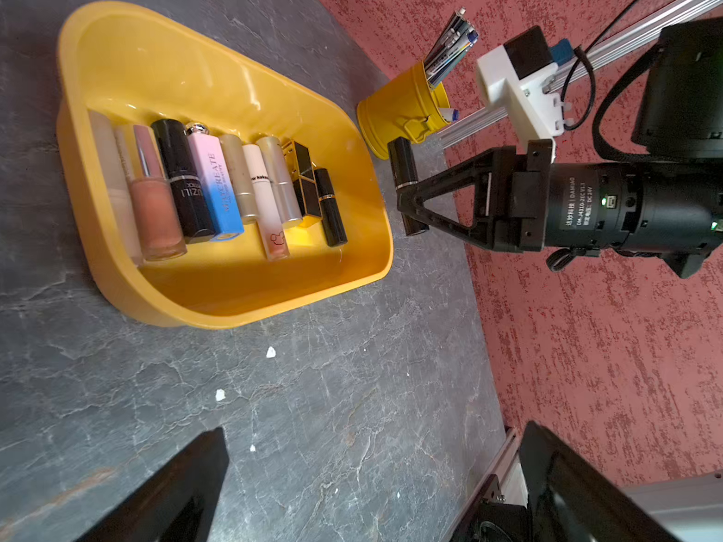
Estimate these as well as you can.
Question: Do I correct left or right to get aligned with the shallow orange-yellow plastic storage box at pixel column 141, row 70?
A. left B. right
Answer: A

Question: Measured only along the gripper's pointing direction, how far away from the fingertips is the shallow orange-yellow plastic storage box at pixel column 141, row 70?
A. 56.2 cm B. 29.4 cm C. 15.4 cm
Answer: C

